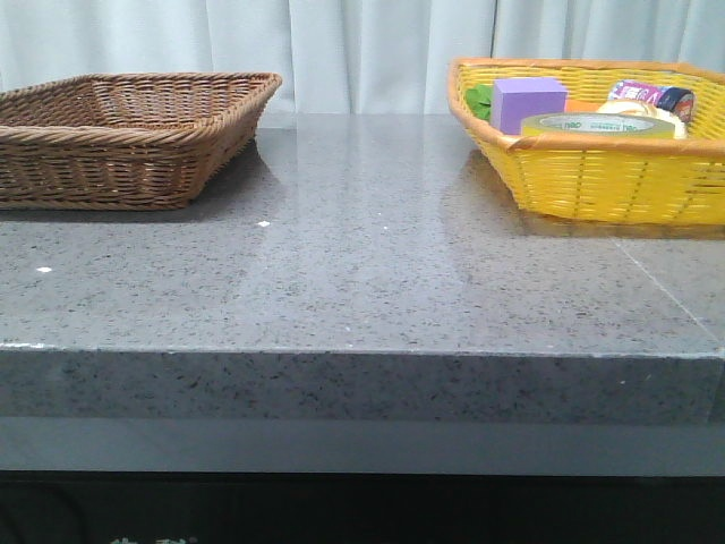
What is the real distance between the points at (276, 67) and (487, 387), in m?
0.683
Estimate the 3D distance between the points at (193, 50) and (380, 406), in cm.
72.4
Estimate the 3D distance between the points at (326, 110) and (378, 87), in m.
0.084
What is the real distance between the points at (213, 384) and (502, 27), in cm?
70.9
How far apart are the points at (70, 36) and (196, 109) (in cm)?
29.2
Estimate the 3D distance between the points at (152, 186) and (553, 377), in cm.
29.7
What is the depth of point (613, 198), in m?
0.364
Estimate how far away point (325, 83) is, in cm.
81.4
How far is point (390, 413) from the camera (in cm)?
26.3
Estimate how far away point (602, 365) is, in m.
0.250
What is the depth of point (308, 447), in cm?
29.6
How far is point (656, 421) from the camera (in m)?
0.260
